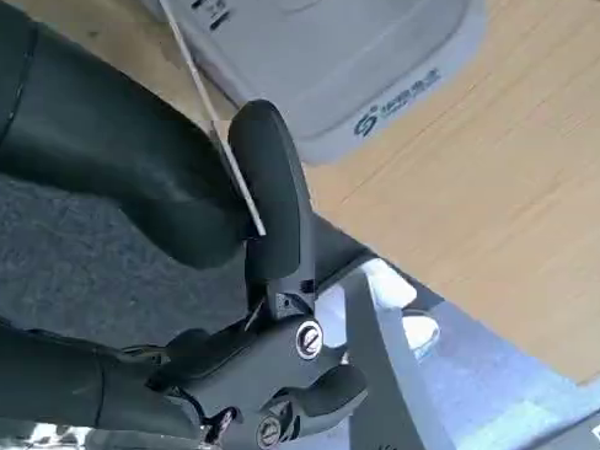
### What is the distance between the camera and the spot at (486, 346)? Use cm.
Depth: 211.8cm.

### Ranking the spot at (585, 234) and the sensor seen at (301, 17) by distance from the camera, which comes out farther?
The more distant is the spot at (585, 234).

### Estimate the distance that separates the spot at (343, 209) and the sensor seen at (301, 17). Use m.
Looks like 0.118m.

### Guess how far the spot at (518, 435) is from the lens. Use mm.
It's about 2948mm away.

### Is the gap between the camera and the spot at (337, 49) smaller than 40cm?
yes

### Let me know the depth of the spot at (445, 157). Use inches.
The camera is 10.3in from the spot at (445, 157).

